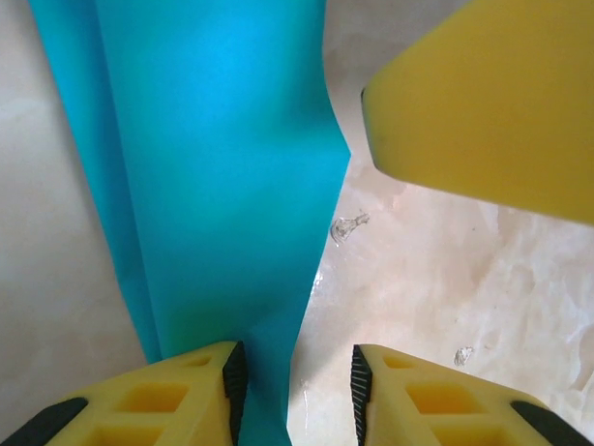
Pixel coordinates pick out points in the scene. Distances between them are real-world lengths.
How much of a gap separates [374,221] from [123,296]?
0.072 m

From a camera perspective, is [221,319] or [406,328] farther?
[406,328]

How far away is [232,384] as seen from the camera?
3.25 inches

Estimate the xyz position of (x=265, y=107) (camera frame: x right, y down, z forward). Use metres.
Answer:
(-0.008, -0.030, 0.098)

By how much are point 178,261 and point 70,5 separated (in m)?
0.057

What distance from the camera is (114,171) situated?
3.22 inches

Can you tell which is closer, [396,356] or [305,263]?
[396,356]

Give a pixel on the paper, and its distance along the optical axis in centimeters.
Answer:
[215,181], 9.3 centimeters

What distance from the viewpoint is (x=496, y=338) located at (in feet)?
0.485

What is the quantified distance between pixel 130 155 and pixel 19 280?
1.29 inches

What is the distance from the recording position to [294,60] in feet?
0.334

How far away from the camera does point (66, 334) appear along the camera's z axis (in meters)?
0.077

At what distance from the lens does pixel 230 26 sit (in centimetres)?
9.3

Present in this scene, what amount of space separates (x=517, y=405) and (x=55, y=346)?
8.7 cm

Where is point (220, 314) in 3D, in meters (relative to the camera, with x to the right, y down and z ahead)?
(-0.019, 0.023, 0.094)

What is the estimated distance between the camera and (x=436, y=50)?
0.046 metres

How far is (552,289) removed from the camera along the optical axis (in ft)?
0.547
